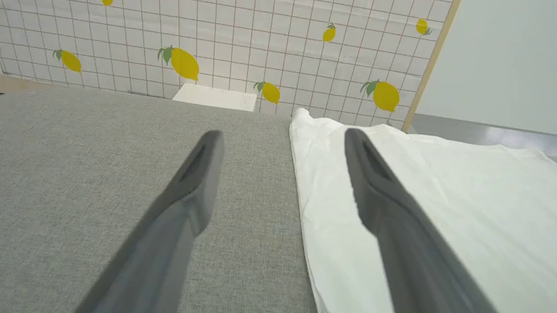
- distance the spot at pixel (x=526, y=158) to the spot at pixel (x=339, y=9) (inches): 22
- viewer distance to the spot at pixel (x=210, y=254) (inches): 9
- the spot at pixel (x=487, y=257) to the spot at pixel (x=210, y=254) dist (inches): 9
